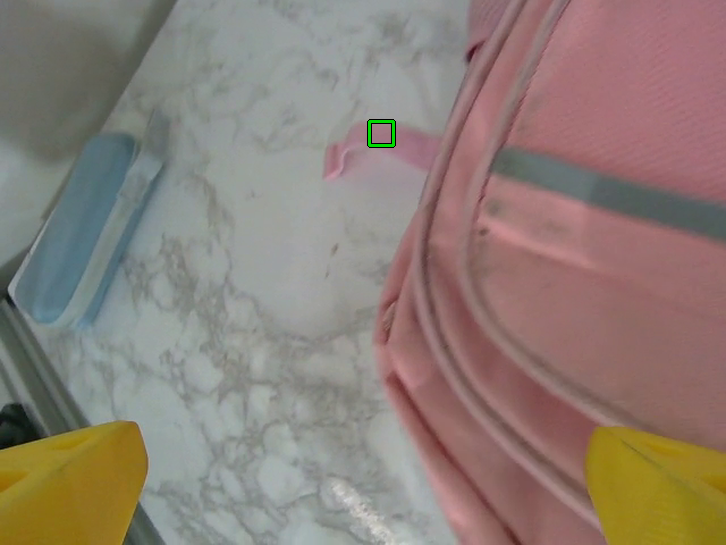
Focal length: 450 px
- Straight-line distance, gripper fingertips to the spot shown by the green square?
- about 22.9 centimeters
